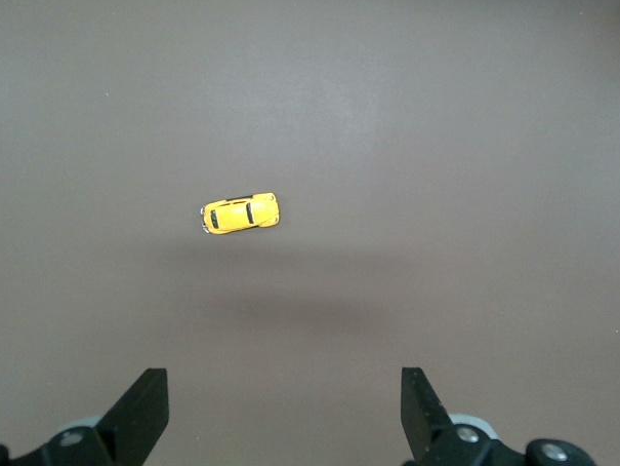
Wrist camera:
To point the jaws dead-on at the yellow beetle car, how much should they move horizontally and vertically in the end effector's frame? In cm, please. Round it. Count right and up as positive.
[-7, +5]
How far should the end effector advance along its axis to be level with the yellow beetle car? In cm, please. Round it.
38
